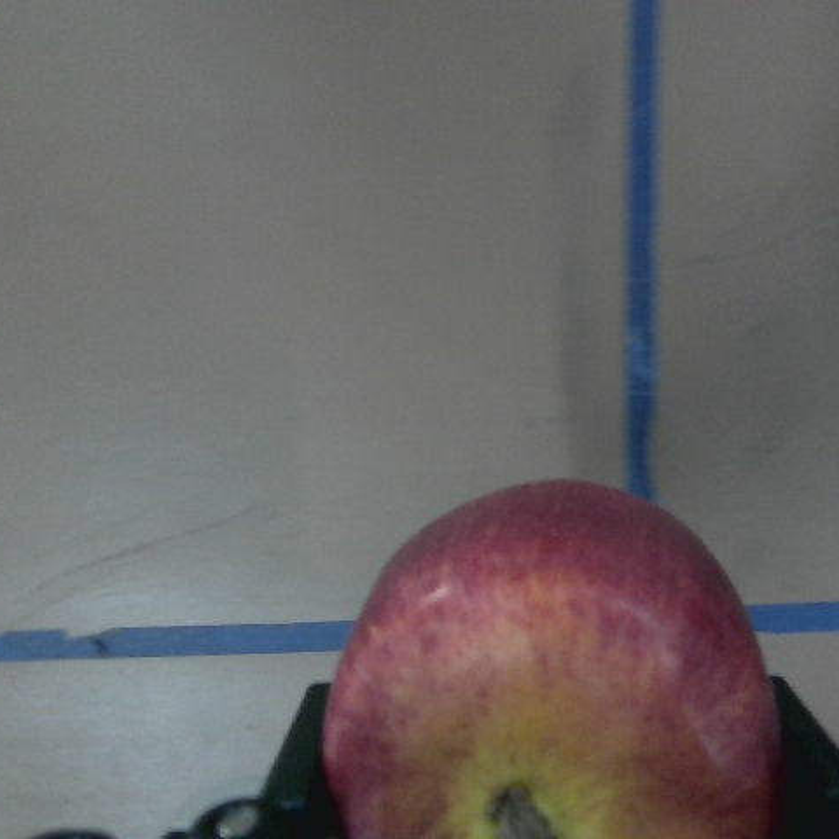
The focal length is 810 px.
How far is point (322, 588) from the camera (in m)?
0.272
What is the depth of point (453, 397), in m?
0.271
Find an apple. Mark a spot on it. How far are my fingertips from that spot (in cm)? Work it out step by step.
Where the fingertips would meet: at (542, 712), depth ≈ 16.0 cm
Apple: at (551, 677), depth ≈ 12.3 cm
Forward = object depth - fingertip depth = 12.3 - 16.0 = -3.7 cm
Right of the fingertips ≈ -0.1 cm
Down from the fingertips ≈ -1.9 cm
Total distance = √(forward² + right² + down²) = √((-3.7)² + (-0.1)² + (-1.9)²) = 4.2 cm
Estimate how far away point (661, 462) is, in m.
0.272
